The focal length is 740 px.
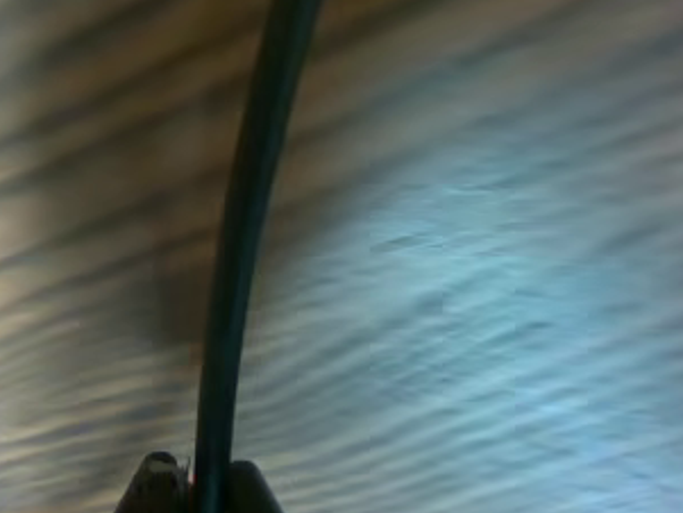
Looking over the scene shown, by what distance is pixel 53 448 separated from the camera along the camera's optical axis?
12.1 cm

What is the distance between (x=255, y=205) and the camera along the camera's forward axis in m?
0.09

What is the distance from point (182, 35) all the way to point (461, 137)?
3.4 centimetres

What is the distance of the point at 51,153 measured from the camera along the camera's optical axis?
0.09 metres

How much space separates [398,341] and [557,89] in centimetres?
4.0

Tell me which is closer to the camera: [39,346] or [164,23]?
[164,23]

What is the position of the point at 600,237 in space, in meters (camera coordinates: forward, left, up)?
(0.095, -0.031, 0.002)

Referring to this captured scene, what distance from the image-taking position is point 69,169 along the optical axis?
0.09 meters

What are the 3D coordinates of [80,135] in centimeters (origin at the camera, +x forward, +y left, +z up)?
(8.7, 3.2, 1.5)

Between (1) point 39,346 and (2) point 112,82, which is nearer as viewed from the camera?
(2) point 112,82

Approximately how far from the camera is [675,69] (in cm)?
8.3

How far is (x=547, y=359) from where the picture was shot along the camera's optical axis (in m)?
0.11

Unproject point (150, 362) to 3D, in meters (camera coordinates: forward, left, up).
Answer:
(0.109, 0.029, -0.016)

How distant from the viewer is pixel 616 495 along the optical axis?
0.12m

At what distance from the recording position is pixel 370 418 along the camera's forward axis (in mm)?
114

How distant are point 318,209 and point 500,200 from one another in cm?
2.2

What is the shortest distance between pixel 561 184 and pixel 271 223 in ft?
0.11

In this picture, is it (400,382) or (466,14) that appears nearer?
(466,14)

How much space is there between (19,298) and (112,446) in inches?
1.26

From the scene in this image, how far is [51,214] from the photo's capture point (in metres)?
0.09

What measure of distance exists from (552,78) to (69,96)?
0.06 m
